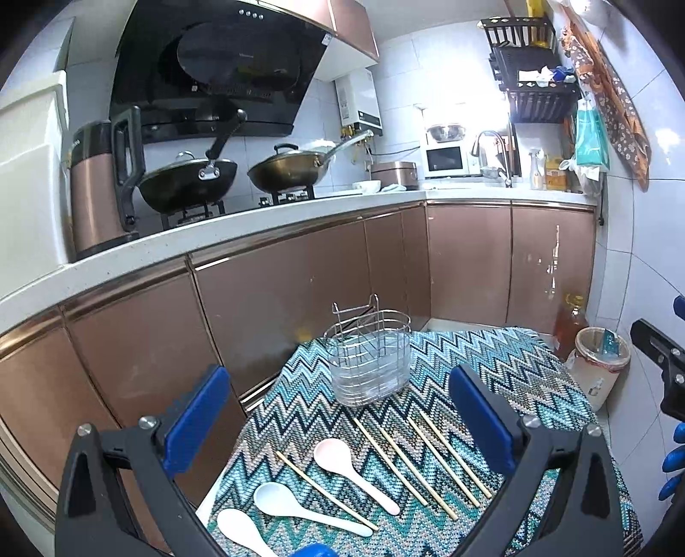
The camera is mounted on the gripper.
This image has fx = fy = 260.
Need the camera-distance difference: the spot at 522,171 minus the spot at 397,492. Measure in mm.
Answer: roughly 1014 millimeters
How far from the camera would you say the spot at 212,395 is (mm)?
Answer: roughly 94 millimeters
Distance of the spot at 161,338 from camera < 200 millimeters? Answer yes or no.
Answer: no
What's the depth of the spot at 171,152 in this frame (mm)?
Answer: roughly 775 millimeters
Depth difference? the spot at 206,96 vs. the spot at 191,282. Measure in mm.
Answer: roughly 280 millimeters
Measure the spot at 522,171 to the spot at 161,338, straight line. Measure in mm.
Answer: roughly 1929 millimeters
